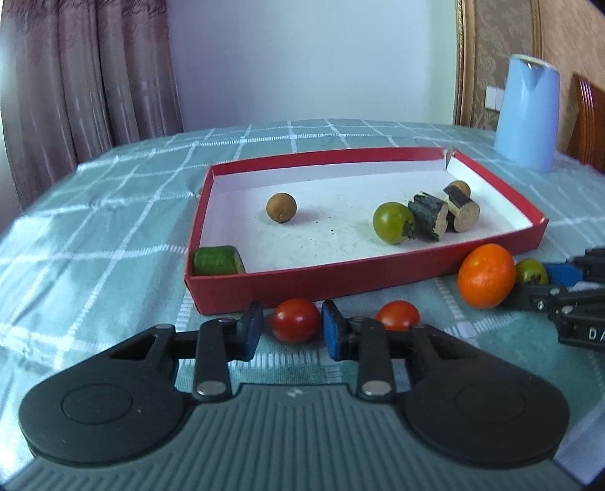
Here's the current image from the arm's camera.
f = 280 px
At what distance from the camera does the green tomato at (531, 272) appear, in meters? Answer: Around 0.143 m.
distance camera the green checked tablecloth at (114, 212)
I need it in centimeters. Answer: About 29.3 cm.
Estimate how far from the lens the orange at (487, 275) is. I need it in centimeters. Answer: About 14.1 cm from the camera.
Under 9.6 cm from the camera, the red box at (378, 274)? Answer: No.
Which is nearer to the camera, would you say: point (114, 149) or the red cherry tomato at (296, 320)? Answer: The red cherry tomato at (296, 320) is the nearer one.
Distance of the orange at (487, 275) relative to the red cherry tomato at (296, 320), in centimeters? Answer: That's roughly 11.7 cm.
